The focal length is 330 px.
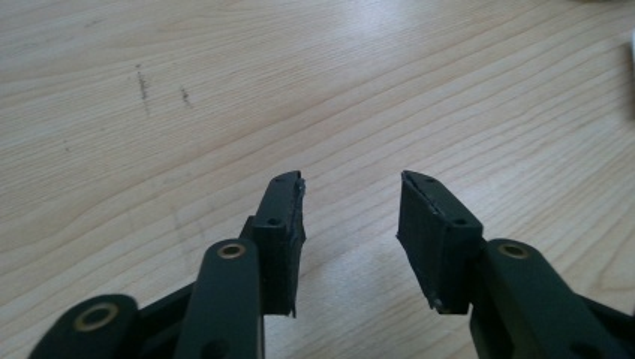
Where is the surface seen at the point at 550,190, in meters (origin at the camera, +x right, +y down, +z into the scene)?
(0.101, 0.005, 0.140)

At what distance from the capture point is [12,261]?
0.451ft

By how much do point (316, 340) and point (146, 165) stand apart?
11.2 cm

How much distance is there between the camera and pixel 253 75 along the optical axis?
18.1cm

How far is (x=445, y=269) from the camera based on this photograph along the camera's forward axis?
76 mm

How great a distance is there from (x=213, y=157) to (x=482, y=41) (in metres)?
0.163

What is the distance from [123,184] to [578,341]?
16.8cm

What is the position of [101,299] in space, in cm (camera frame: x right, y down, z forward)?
(-4.0, 2.2, 6.0)

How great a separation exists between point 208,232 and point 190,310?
0.286 ft

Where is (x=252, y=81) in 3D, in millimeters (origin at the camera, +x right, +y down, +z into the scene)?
(-36, -54, 179)

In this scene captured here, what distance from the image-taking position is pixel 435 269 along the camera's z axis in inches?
3.07

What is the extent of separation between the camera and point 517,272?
0.063 meters

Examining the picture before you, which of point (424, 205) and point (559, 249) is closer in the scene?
point (424, 205)

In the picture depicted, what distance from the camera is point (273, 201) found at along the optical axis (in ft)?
0.278

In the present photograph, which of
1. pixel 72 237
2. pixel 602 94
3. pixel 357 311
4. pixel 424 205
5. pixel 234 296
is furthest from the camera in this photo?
pixel 602 94

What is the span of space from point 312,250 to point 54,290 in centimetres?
10.6

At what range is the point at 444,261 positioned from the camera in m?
0.075

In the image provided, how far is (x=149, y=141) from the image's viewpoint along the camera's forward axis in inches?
6.44

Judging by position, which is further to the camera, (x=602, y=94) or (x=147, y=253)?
(x=602, y=94)

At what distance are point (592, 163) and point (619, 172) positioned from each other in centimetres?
1.1

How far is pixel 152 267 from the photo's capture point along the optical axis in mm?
133

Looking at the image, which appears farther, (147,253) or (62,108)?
(62,108)

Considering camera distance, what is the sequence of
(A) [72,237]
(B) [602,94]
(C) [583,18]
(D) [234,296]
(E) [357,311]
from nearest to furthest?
(D) [234,296] → (E) [357,311] → (A) [72,237] → (B) [602,94] → (C) [583,18]
